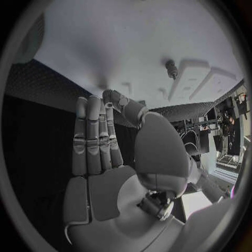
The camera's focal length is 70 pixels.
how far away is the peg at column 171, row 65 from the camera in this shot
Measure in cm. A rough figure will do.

7 cm

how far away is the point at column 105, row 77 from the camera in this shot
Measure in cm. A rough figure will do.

10 cm

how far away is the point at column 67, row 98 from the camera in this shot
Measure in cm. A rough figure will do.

13 cm

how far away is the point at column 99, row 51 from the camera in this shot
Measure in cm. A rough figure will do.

6 cm

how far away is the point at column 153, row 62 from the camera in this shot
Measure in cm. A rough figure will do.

7 cm

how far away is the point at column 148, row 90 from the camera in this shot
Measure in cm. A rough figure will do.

13 cm

